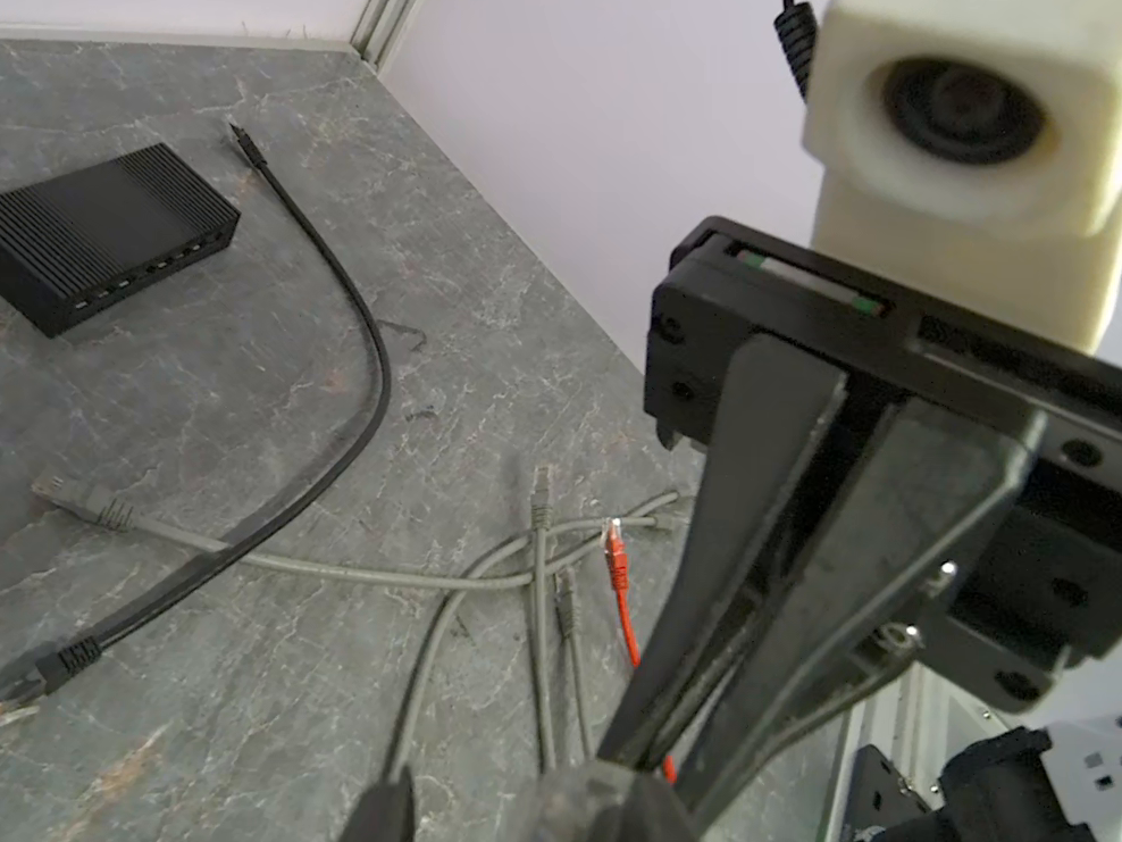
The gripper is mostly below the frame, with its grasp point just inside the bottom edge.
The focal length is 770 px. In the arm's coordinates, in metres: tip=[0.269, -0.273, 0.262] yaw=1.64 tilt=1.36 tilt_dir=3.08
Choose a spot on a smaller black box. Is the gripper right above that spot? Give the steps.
Smaller black box: pixel (94, 232)
Going straight down, the gripper lands at: (495, 835)
Gap right in the image ~ -0.126 m
Gap up in the image ~ 0.325 m
Image right, in the arm's axes = (cos(yaw), sin(yaw)) = (cos(1.64), sin(1.64)) = (-0.069, 0.998)
Image up, in the arm's axes = (-sin(yaw), cos(yaw)) = (-0.998, -0.069)
Move = gap right * image right + gap up * image up = -0.126 * (-0.069, 0.998) + 0.325 * (-0.998, -0.069) = (-0.316, -0.148) m
Goal = tip + move = (0.269, -0.273) + (-0.316, -0.148) = (-0.047, -0.421) m
Distance to move = sqrt((-0.316)**2 + (-0.148)**2) = 0.349 m
Lined up (within 0.02 m)? 0.349 >= 0.02, so no
